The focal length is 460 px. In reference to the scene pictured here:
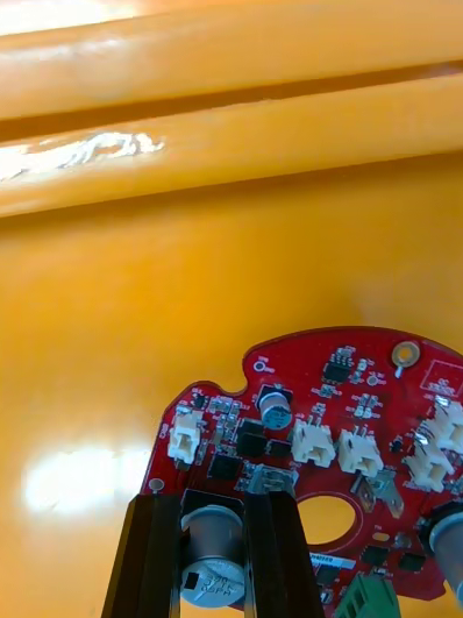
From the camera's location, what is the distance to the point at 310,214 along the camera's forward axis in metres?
0.16

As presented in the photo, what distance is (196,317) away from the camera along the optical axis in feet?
0.57

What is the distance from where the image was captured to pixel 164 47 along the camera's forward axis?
8.6 centimetres

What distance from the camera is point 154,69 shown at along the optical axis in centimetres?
8.7

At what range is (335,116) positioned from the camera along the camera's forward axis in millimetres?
93

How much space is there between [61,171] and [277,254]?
92 millimetres

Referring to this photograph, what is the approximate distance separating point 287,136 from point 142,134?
30 mm

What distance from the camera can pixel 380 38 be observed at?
0.289 ft

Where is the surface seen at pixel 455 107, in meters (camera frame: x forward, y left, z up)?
(0.093, -0.046, 0.041)

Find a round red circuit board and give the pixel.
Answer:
(341, 442)

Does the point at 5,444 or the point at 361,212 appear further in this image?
the point at 5,444

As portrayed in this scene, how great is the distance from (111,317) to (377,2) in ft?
0.42

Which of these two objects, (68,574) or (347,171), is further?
(68,574)

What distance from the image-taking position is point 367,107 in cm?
9.2

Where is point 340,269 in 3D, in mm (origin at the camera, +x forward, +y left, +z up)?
(172, -40, 15)

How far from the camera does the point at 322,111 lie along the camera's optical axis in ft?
0.30

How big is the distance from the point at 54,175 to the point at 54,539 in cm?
18.0
